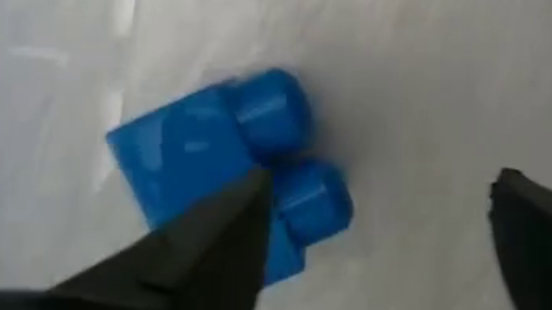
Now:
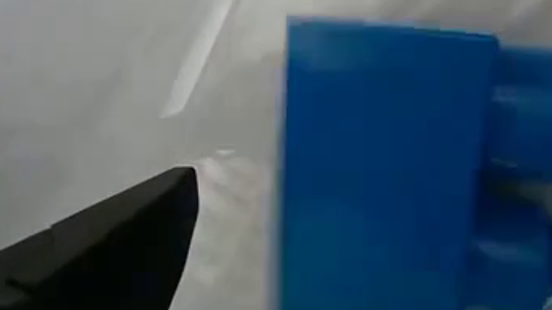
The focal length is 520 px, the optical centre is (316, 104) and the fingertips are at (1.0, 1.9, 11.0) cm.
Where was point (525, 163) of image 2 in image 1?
[276, 143]
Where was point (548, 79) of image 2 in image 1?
[267, 89]
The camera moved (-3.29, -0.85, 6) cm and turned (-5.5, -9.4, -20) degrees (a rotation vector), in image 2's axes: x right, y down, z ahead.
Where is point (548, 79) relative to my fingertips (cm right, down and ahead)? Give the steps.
In image 1: (267, 89)
Lens distortion: small
Without the rotation = (267, 89) rotated by (5.5, 9.4, 20) degrees = (368, 39)
Parallax in x = 368 - 548 = -180 px
Pixels from centre = 368 - 316 = 52 px
Depth = (focal length × move right - pixels from centre × move ahead) / parallax = (520 × (-3.29) - 52 × 6) / (-180) = (-1710.8 - 312) / (-180) = -2022.8 / (-180) = 11.2 cm
Right of the camera = (x - centre x) × depth / focal length = (548 - 316) × 11.2 / 520 = 5.0 cm
Down from the camera = (y - centre y) × depth / focal length = (79 - 104) × 11.2 / 520 = -0.5 cm
Offset = (right, down, depth) - fingertips = (5.0, -0.5, 11.2) - (1.0, 1.9, 11.0) = (4.0, -2.4, 0.2) cm
Would the fingertips close on that exact spot? no
